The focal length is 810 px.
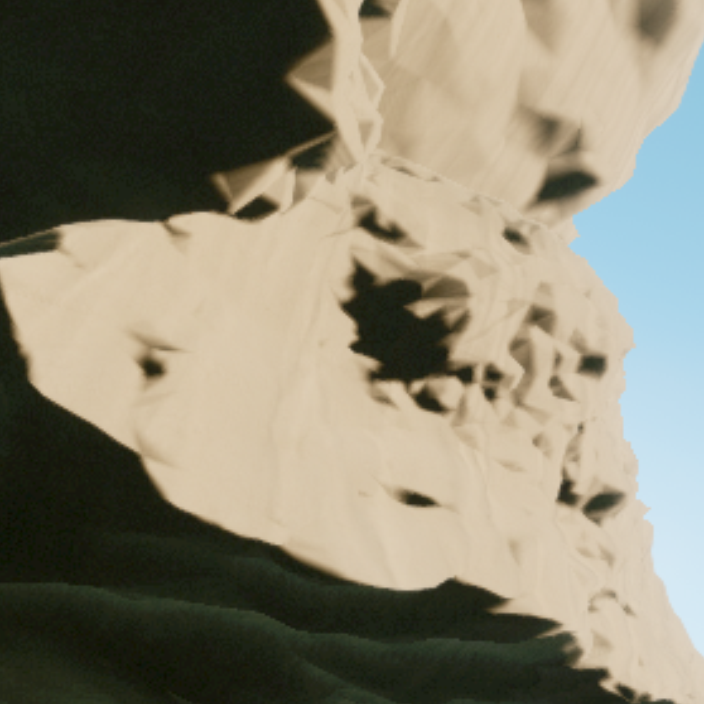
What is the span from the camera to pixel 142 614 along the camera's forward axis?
1808 centimetres

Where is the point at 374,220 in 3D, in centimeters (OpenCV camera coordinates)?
(42, -269, 1616)

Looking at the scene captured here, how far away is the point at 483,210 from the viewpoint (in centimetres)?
1861

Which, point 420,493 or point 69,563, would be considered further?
point 420,493

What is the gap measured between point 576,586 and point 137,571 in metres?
6.91

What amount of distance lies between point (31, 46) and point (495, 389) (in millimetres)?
9619

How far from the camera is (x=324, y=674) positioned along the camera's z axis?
18.3 metres

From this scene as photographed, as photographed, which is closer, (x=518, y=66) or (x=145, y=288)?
(x=145, y=288)

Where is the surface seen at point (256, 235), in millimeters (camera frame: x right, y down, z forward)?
(-1620, -1959, 13193)

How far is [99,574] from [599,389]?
11.3 meters

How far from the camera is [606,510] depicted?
53.1 feet

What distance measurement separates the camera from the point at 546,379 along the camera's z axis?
15723 millimetres

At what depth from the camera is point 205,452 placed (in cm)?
825

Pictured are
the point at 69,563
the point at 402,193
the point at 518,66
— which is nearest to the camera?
the point at 69,563

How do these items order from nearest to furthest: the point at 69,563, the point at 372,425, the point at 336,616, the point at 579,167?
the point at 69,563 → the point at 336,616 → the point at 372,425 → the point at 579,167

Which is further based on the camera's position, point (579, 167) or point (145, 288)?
point (579, 167)

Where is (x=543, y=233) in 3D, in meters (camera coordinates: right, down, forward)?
(4.41, -2.83, 18.94)

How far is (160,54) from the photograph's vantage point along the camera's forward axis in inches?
442

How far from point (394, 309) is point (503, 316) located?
2084mm

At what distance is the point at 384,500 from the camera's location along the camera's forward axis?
35.0 feet

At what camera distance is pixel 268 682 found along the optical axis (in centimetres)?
1802

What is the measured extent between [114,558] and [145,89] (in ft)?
22.0

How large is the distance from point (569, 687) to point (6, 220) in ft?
43.4
